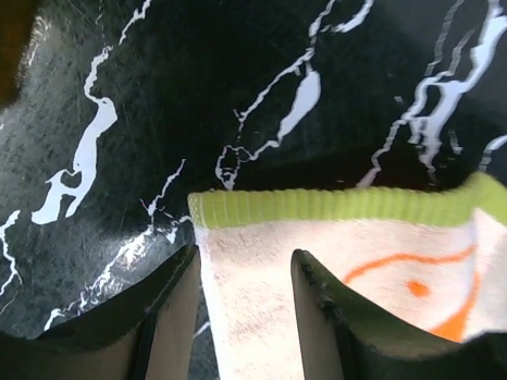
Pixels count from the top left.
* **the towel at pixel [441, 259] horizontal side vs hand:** right
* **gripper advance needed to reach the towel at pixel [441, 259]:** 2 cm
